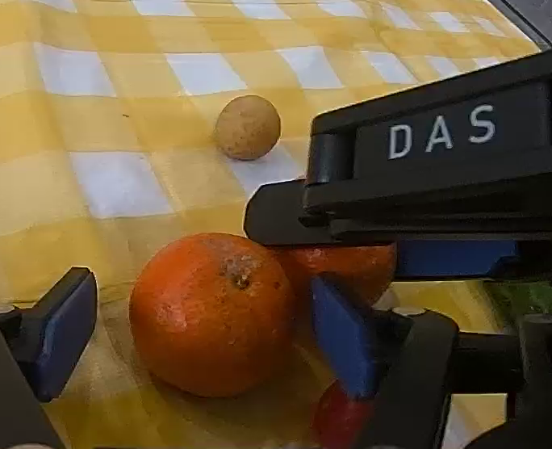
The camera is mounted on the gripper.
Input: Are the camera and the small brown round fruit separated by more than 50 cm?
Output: No.
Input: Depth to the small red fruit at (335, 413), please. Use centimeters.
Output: Roughly 15.6 cm from the viewpoint.
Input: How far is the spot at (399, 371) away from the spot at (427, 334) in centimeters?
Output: 1.4 cm
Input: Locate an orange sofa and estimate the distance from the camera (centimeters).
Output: I can't answer that: there isn't an orange sofa in the photo.
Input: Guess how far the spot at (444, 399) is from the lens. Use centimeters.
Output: About 8.0 cm.
